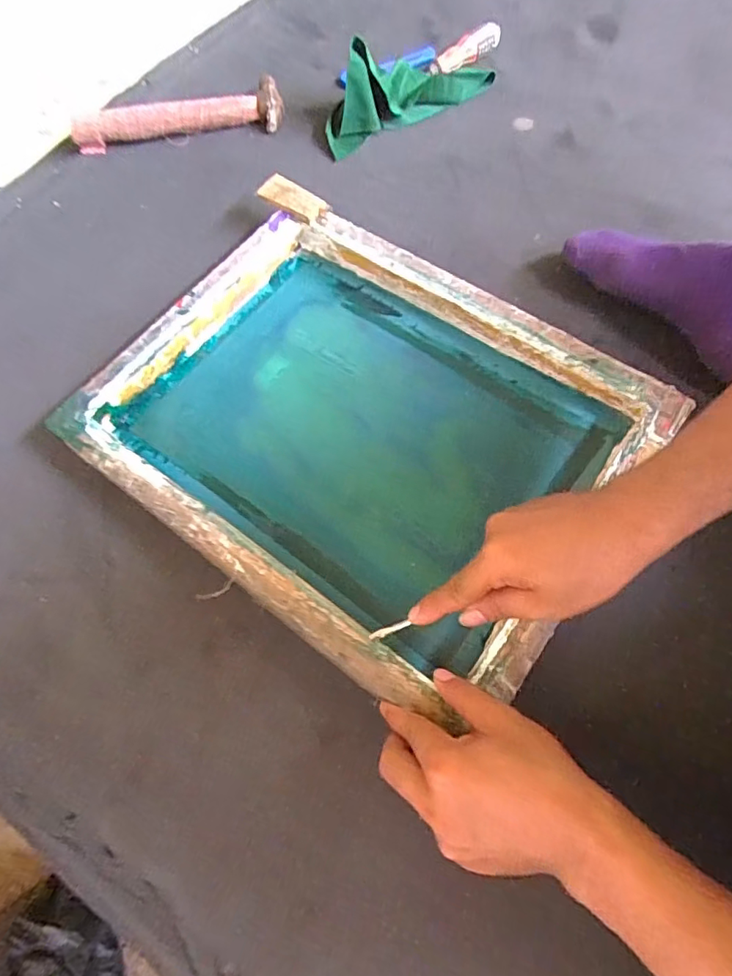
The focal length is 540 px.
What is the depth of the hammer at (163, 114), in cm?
67.4
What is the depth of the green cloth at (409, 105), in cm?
66.3
